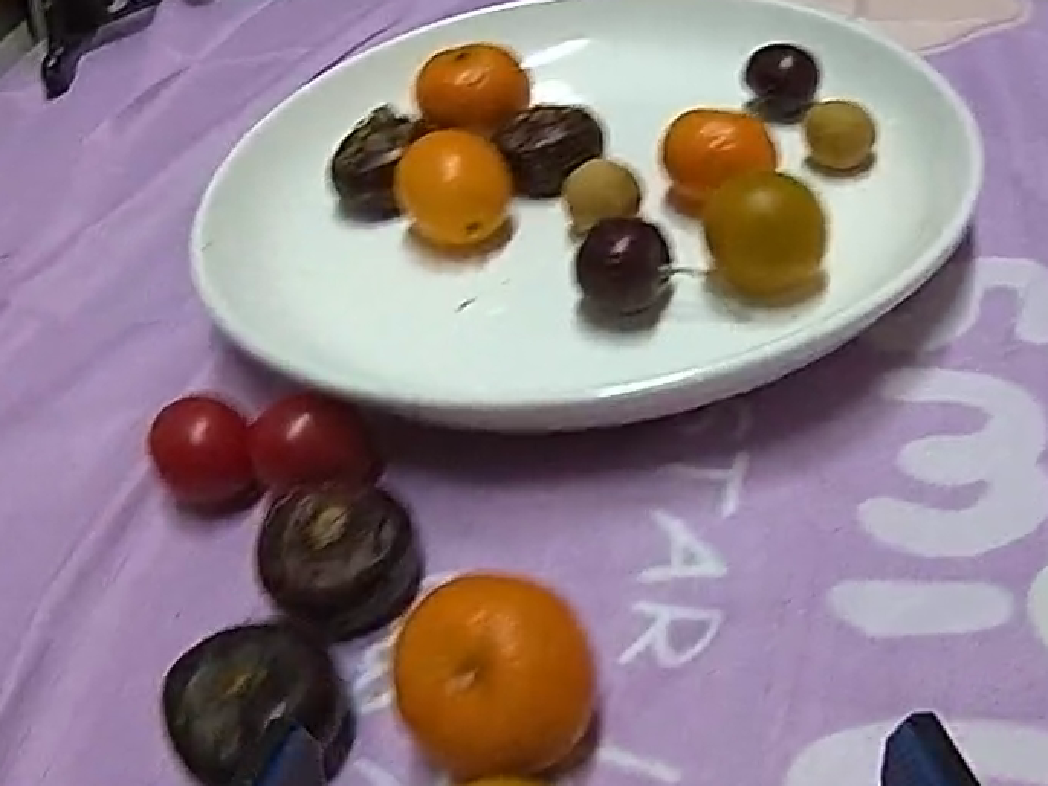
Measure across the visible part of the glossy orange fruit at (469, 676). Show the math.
True size ≈ 3.8 cm
Edge pixels: (392, 684), (593, 665)
Apparent size = √((593 - 392)² + (684 - 665)²) = 202 px
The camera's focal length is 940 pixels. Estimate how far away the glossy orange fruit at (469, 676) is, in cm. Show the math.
Distance from the camera = focal length · true size / apparent size = 940 · 3.8 / 202 = 17.7 cm
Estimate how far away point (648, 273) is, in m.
0.25
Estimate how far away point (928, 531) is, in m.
0.21
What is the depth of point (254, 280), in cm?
27.9
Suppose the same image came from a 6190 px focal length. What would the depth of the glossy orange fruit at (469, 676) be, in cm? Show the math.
Distance from the camera = focal length · true size / apparent size = 6190 · 3.8 / 202 = 116.4 cm
